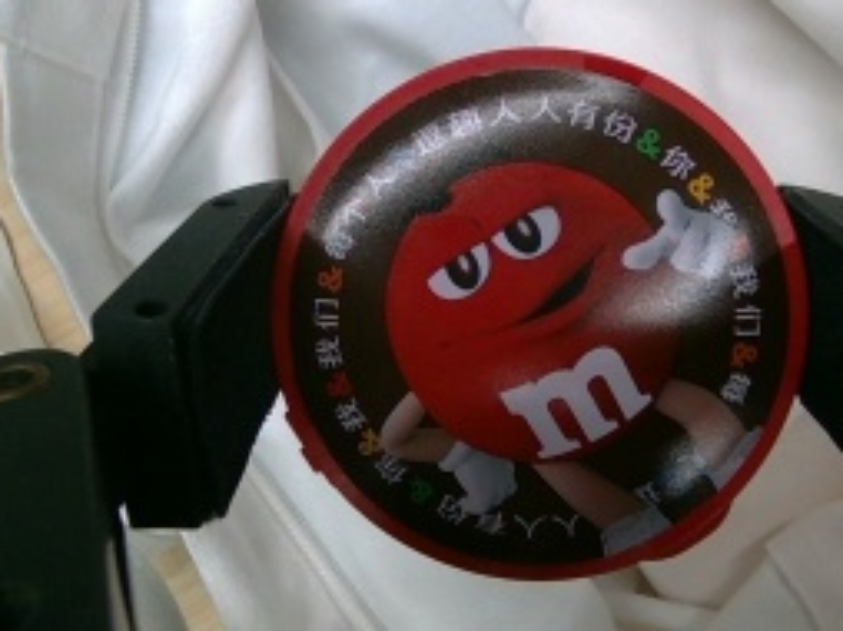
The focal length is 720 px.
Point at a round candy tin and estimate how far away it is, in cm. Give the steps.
Location: (539, 290)
Endpoints: (277, 313), (804, 313)
Span in pixels = 804 - 277 = 527 px
Actual span ~ 6.6 cm
Distance from the camera = focal length * actual span / span in pixels = 720 * 6.6 / 527 = 9.0 cm
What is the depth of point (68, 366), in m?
0.070
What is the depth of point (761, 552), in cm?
18.4
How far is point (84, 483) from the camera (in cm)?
5.6
